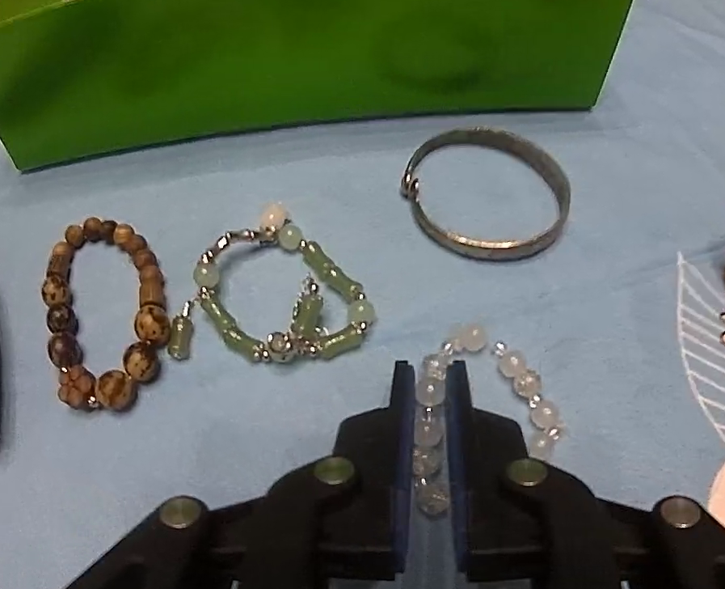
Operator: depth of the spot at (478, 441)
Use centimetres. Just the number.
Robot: 9
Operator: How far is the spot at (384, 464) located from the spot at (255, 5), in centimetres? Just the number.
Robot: 14
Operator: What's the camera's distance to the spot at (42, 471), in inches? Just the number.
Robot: 5
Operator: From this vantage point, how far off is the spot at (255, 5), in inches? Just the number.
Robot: 6
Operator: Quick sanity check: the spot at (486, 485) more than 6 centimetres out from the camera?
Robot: Yep.
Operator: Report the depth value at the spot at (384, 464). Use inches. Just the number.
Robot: 3
